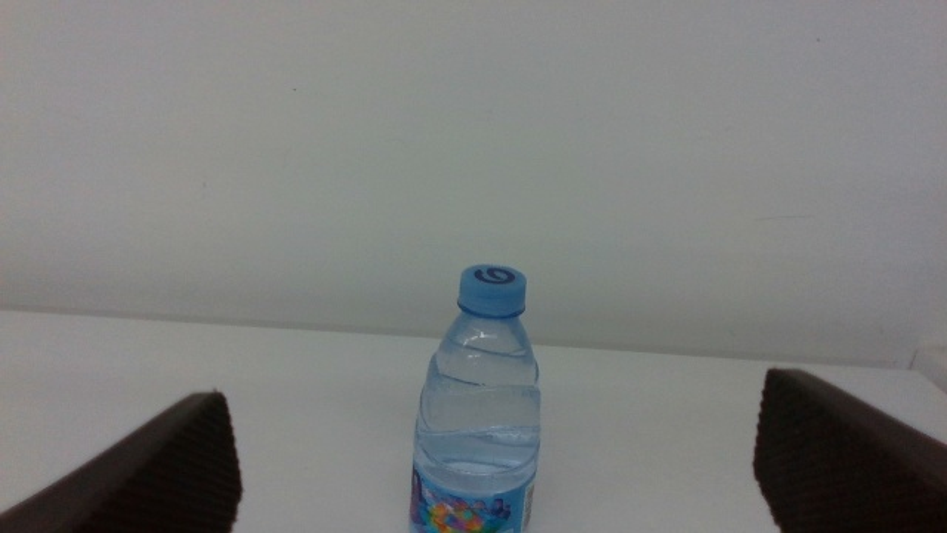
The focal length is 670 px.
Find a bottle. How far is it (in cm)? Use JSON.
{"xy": [478, 409], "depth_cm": 35.0}
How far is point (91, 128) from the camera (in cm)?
59.8
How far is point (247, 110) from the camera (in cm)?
59.5
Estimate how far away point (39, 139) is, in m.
0.60
